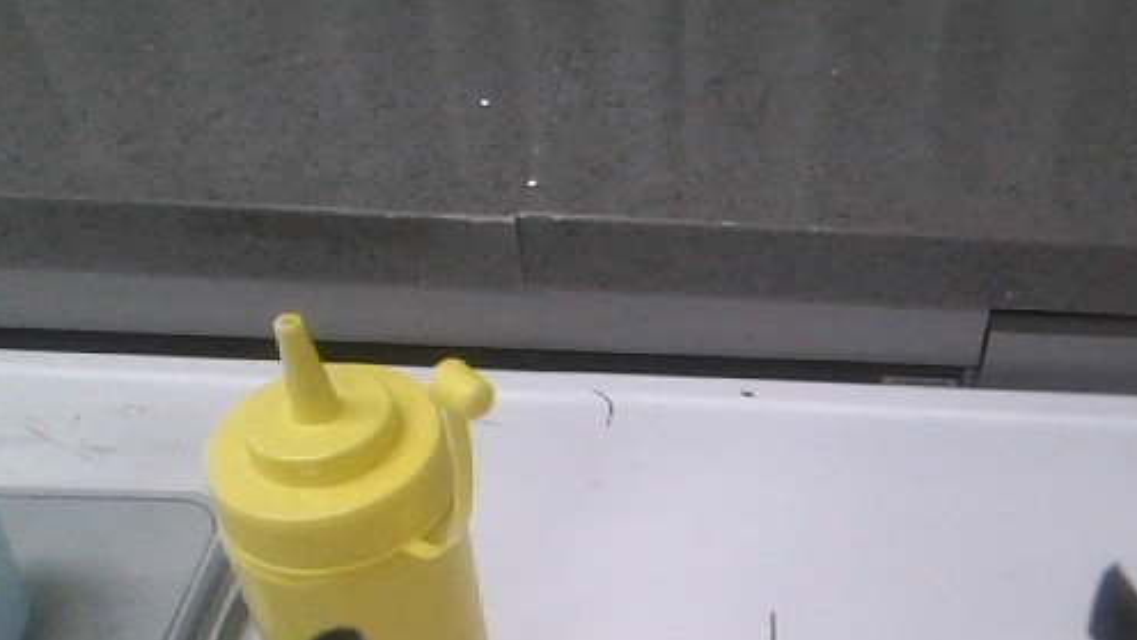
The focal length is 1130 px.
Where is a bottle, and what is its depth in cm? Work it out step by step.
Pixel: (342, 464)
Opposite edges: (240, 584), (476, 576)
Span in pixels = √((476 - 240)² + (584 - 576)²) = 236 px
True span ≈ 6.2 cm
Distance = focal length · true span / span in pixels = 1130 · 6.2 / 236 = 29.7 cm
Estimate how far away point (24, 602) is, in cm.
39.1
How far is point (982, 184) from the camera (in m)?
0.53
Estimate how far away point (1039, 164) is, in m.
0.55
